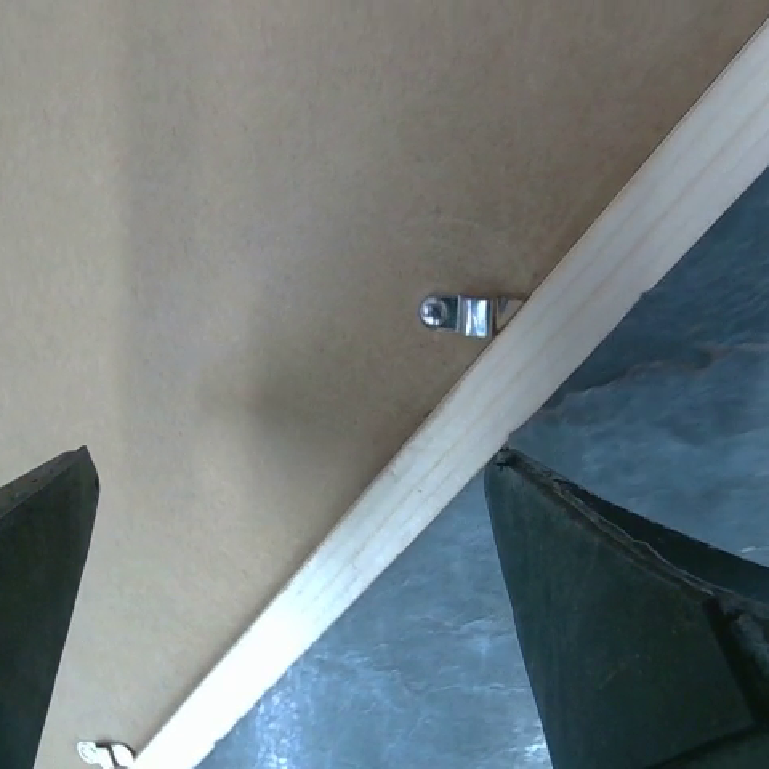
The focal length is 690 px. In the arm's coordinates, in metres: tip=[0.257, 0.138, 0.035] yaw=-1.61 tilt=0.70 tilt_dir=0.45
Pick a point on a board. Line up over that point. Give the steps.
Board: at (21, 209)
Spot straight below the gripper: (332, 423)
Gap right in the picture ≈ -0.091 m
Gap up in the picture ≈ 0.052 m
Picture right, in the arm's axes = (cos(yaw), sin(yaw)) = (cos(-1.61), sin(-1.61)) = (-0.039, -0.999)
Picture up, in the arm's axes = (-sin(yaw), cos(yaw)) = (0.999, -0.039)
Move = gap right · picture right + gap up · picture up = -0.091 · (-0.039, -0.999) + 0.052 · (0.999, -0.039) = (0.055, 0.089) m
Goal = tip + move = (0.257, 0.138) + (0.055, 0.089) = (0.312, 0.227) m
Distance to move = √(0.055² + 0.089²) = 0.105 m
Lined up before moving (within 0.02 m)? 0.105 ≥ 0.02, so no
